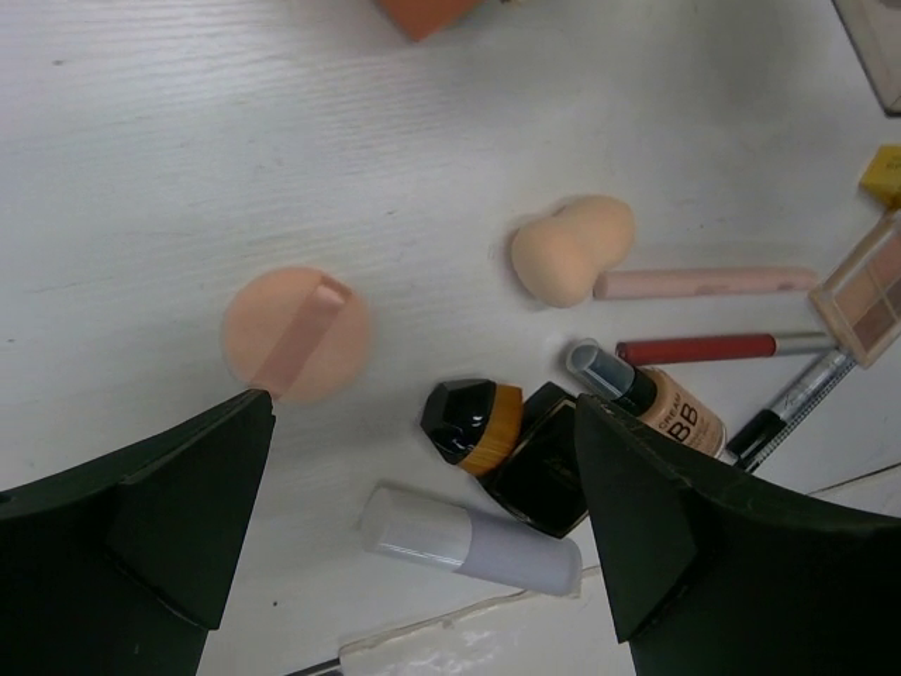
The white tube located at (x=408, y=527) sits 256 millimetres from the camera.
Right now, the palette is 300 millimetres from the gripper tips.
